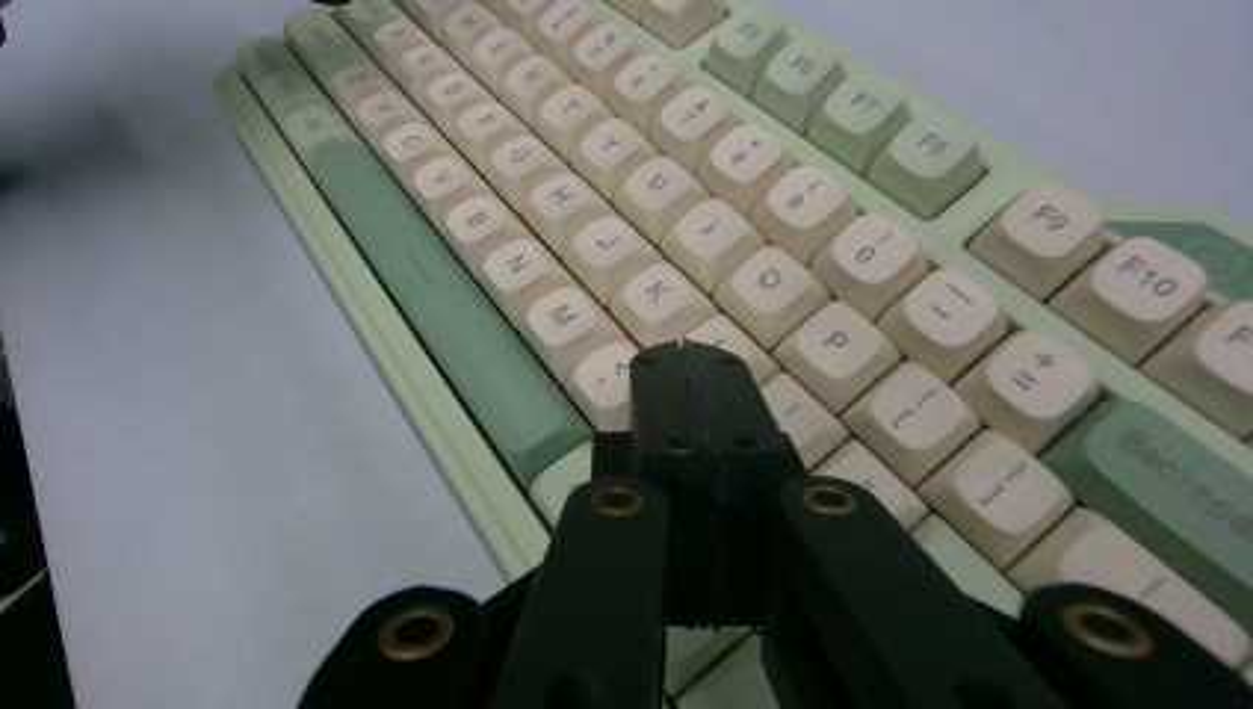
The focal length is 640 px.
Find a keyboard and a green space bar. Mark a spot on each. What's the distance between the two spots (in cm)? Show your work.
Keyboard: pixel (586, 181), depth ≈ 16.5 cm
Green space bar: pixel (515, 400), depth ≈ 13.3 cm
Gap in the image plane ≈ 5.5 cm
Depth gap = 16.5 − 13.3 = 3.2 cm
Distance = √(gap in the image plane² + depth gap²) = √(5.5² + 3.2²) = 6.4 cm
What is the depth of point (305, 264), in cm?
19.9
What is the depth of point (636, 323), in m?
0.137
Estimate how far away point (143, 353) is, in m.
0.191
